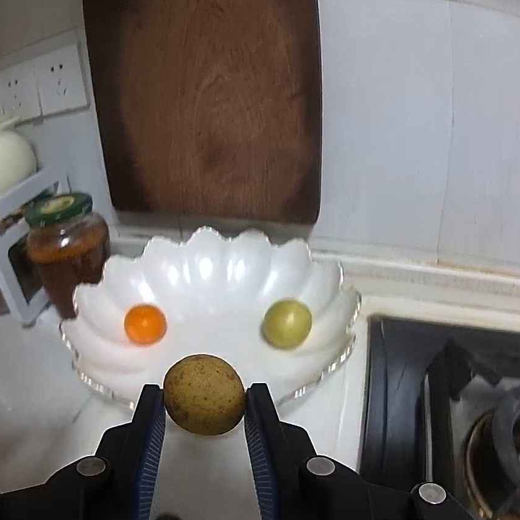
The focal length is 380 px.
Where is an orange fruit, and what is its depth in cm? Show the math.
Pixel: (145, 323)
Edge pixels: (123, 325), (166, 325)
Apparent span = 166 - 123 = 43 px
Actual span: about 4.5 cm
Distance = focal length * actual span / apparent span = 380 * 4.5 / 43 = 39.8 cm
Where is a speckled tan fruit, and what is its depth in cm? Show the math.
Pixel: (205, 393)
Edge pixels: (204, 354), (204, 436)
Apparent span = 436 - 354 = 82 px
Actual span: about 2.6 cm
Distance = focal length * actual span / apparent span = 380 * 2.6 / 82 = 12.0 cm
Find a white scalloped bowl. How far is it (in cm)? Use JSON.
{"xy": [322, 275], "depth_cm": 39.5}
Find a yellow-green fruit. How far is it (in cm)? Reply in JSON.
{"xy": [287, 323], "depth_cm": 35.0}
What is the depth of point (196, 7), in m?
0.31
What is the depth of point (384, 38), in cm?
28.6
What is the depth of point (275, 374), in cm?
34.3
